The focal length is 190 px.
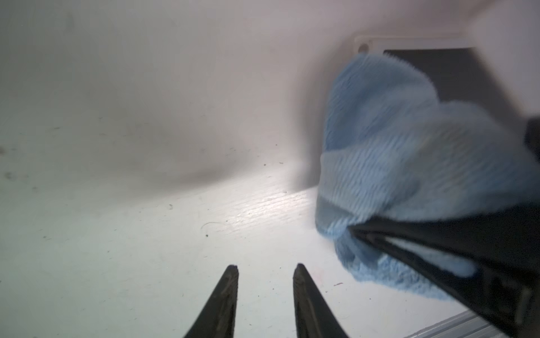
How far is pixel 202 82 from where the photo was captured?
11.8 cm

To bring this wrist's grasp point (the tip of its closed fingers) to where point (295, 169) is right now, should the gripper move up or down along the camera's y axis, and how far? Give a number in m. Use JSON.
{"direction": "up", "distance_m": 0.048}

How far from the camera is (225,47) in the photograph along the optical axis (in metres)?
0.12

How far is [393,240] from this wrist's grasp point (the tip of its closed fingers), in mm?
68

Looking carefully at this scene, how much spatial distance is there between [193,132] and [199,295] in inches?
5.11

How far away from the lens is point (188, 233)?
0.14 m

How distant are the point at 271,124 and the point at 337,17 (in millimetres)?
75

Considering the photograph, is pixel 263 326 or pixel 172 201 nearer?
pixel 172 201

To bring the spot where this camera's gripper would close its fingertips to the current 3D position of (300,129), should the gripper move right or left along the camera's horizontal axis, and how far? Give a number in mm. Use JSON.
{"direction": "right", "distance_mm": 24}

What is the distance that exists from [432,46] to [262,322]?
260 millimetres

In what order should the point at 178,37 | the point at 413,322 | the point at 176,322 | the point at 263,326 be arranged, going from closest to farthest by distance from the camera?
1. the point at 178,37
2. the point at 176,322
3. the point at 263,326
4. the point at 413,322

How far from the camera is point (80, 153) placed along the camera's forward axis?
0.384ft

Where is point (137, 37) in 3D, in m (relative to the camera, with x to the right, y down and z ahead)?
(-0.073, -0.068, 0.106)

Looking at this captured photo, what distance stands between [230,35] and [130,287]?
7.30 inches

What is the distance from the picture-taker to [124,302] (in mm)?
150

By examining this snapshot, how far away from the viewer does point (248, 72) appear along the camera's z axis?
12.0cm

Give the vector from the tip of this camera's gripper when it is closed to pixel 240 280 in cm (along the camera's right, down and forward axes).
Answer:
(-2.3, 4.2, 6.9)

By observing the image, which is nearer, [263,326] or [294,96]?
[294,96]

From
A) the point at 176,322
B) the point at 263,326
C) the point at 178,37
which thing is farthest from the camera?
the point at 263,326

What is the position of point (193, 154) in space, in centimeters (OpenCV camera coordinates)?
(-5.0, -0.8, 12.9)

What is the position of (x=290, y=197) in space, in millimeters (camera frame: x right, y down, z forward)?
(19, 23, 151)

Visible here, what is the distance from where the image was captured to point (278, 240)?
160mm

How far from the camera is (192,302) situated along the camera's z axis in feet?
0.53

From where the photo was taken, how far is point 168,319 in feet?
0.53

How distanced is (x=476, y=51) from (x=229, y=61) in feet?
0.62

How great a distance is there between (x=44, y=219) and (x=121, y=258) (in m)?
0.05

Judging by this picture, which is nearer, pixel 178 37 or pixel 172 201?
pixel 178 37
